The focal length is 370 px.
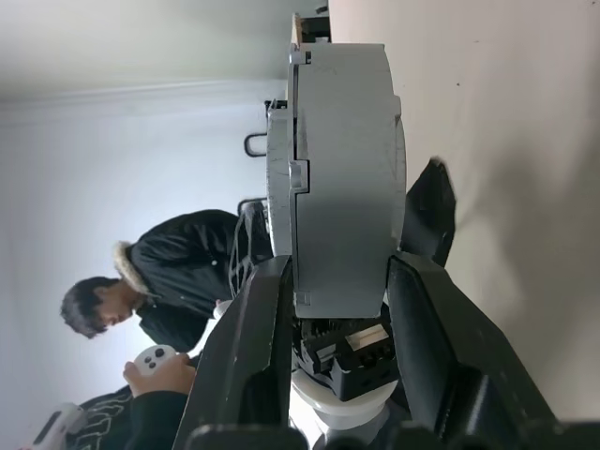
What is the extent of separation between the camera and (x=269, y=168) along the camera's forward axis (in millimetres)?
98

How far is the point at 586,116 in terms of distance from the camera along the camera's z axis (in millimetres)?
151

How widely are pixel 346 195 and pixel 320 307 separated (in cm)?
3.5

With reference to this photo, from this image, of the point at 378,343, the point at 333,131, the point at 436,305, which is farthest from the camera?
the point at 378,343

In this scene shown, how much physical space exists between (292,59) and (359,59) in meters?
0.018

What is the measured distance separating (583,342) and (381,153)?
0.148 meters

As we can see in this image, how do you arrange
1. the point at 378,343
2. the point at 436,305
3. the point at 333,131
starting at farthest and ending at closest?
the point at 378,343, the point at 333,131, the point at 436,305

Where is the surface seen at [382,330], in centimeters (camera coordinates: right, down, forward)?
(3.7, 4.5, 15.8)

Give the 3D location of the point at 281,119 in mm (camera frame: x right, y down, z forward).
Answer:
(-4, -28, 101)

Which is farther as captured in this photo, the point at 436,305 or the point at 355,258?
the point at 355,258

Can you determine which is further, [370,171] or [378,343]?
[378,343]

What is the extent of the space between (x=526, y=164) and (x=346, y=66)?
5.50 inches

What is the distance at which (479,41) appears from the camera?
22.0cm

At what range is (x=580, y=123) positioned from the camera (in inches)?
6.07

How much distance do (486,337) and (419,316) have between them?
0.013 meters

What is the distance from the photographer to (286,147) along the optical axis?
0.096 m

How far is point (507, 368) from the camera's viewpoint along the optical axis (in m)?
0.061

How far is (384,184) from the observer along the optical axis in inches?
3.56

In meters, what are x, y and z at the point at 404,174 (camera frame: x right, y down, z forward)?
(0.027, -0.012, 0.091)

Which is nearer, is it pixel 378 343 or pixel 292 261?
pixel 292 261

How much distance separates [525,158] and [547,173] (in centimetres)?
1.7

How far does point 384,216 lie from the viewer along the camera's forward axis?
9.2cm

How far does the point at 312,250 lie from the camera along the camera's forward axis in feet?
0.313
